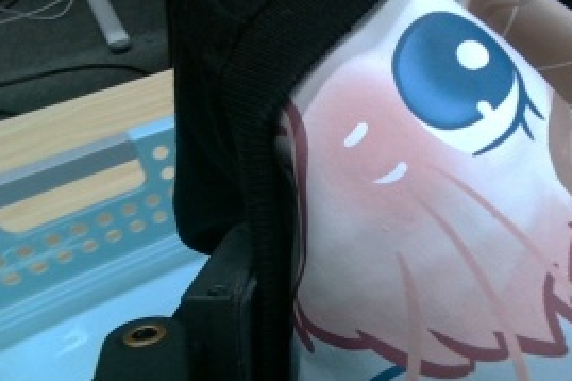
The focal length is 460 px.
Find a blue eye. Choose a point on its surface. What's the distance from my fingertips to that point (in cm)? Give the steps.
Where the fingertips would meet: pixel (392, 260), depth ≈ 11.4 cm
Blue eye: pixel (458, 79), depth ≈ 6.2 cm
Forward = object depth − fingertip depth = 6.2 − 11.4 = -5.2 cm
Right of the fingertips ≈ 0.5 cm
Down from the fingertips ≈ -2.8 cm
Total distance = √(forward² + right² + down²) = √((-5.2)² + 0.5² + (-2.8)²) = 5.9 cm
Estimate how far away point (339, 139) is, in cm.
6.1
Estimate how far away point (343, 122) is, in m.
0.06
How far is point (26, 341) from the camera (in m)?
0.27
